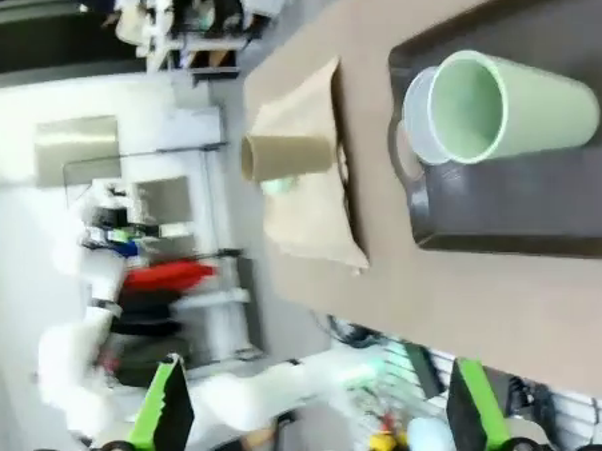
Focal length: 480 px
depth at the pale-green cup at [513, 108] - 12.7 in.
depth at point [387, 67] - 25.9 in.
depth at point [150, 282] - 161.4 in.
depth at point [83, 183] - 163.9 in.
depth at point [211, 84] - 181.4 in.
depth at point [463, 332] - 24.7 in.
